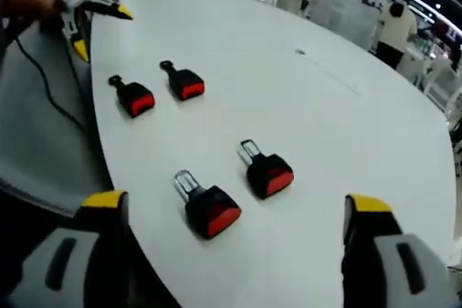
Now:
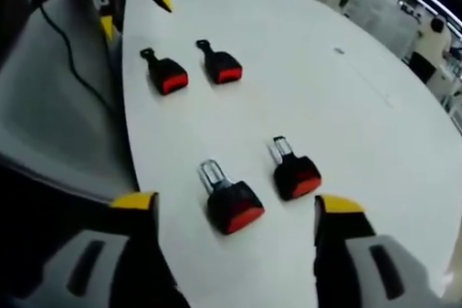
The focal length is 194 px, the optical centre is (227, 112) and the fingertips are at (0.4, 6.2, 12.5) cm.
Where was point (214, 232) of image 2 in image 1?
[196, 238]
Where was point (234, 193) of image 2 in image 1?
[208, 198]
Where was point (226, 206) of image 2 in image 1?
[203, 211]
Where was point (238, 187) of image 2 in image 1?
[212, 192]
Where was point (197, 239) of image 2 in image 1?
[182, 247]
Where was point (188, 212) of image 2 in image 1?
[169, 221]
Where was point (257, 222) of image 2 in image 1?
[236, 223]
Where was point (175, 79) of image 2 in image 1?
[143, 101]
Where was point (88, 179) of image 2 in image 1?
[71, 200]
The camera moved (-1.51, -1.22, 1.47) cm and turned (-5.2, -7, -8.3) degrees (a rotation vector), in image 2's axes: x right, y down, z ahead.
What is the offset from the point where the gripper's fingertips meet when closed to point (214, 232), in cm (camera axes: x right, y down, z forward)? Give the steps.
In image 1: (196, 238)
Lens distortion: too large to triangulate
Depth by eye: about 18.1 cm
Right of the camera: about -1.4 cm
Down from the camera: about 13.1 cm
From the fingertips = (right, down, depth) - fingertips = (-1.4, 13.1, 18.1) - (0.4, 6.2, 12.5) = (-1.8, 6.9, 5.6) cm
Is that point where the fingertips would close? no
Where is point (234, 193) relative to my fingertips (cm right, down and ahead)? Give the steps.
In image 1: (208, 198)
Lens distortion: small
Corrected for the turn = (208, 198) rotated by (5.2, 7, 8.3) degrees = (221, 175)
Parallax in y = 175 - 193 = -18 px
Pixels from centre = 175 - 112 = 63 px
Depth = (focal length * move down - pixels from centre * move ahead) / parallax = (194 * (-1.22) - 63 * 1.47) / (-18) = (-236.68 - 92.61) / (-18) = -329.29 / (-18) = 18.3 cm
Right of the camera: about 0.7 cm
Down from the camera: about 8.2 cm
From the fingertips = (right, down, depth) - fingertips = (0.7, 8.2, 18.3) - (0.4, 6.2, 12.5) = (0.3, 2.0, 5.8) cm
Is that point where the fingertips would close? no
